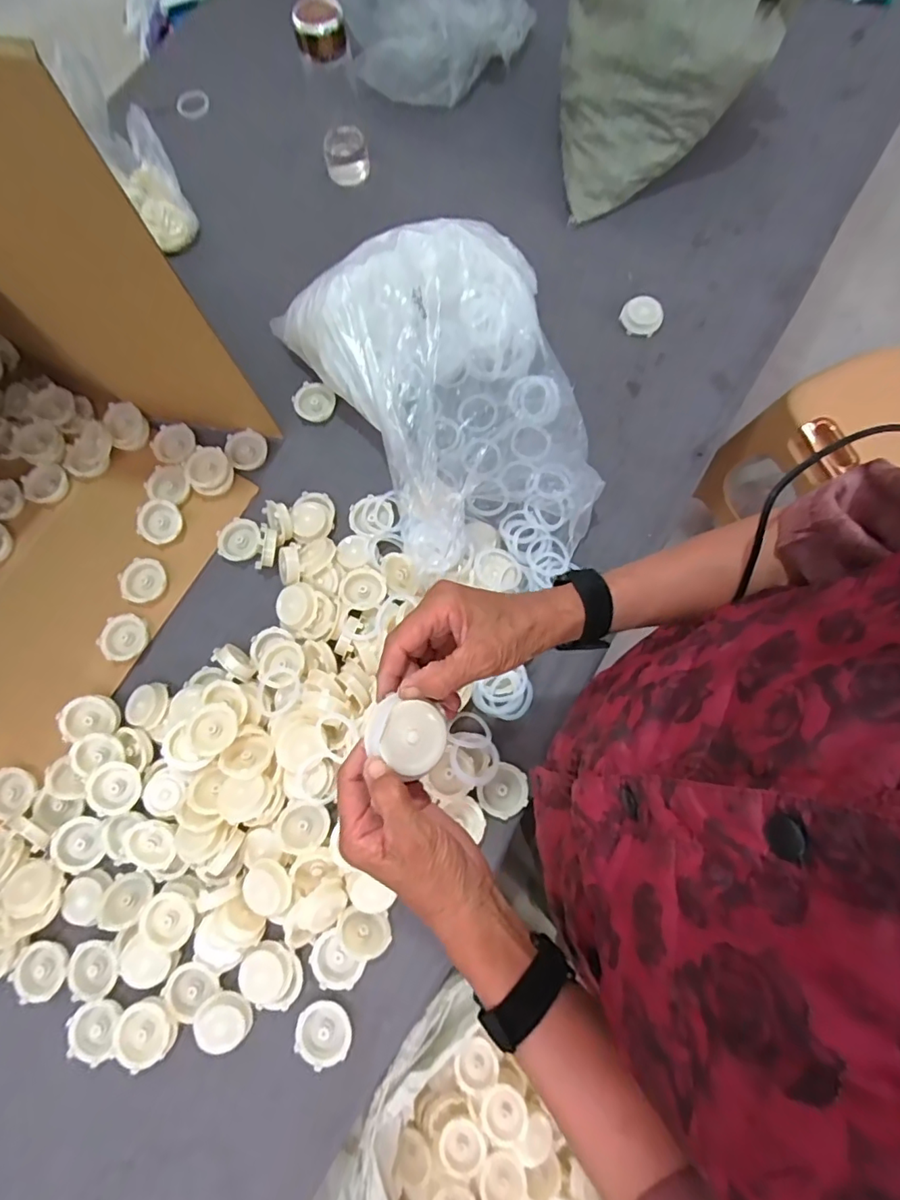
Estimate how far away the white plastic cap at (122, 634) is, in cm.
66.8
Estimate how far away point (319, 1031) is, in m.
0.554
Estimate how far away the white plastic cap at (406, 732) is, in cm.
35.7
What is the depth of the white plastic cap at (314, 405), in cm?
75.8
